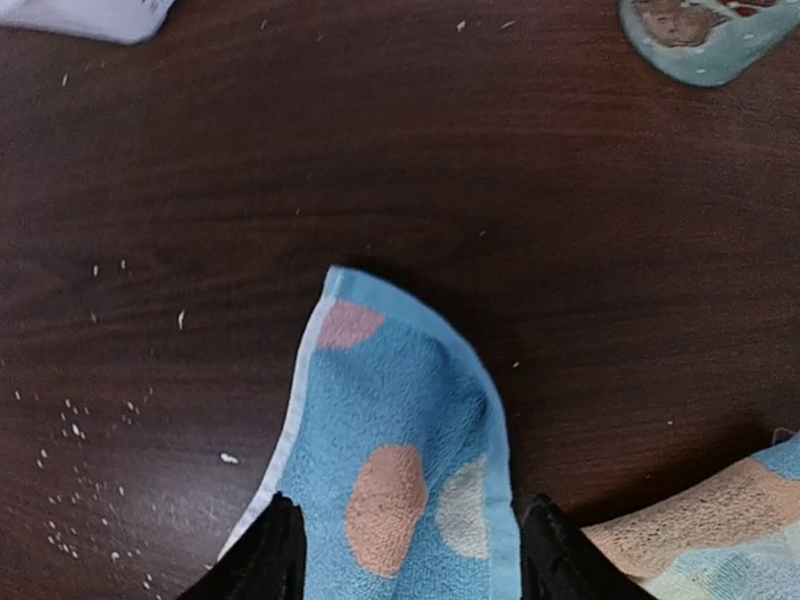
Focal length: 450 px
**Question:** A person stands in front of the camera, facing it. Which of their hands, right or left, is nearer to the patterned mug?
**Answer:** left

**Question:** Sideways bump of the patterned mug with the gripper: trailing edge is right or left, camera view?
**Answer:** left

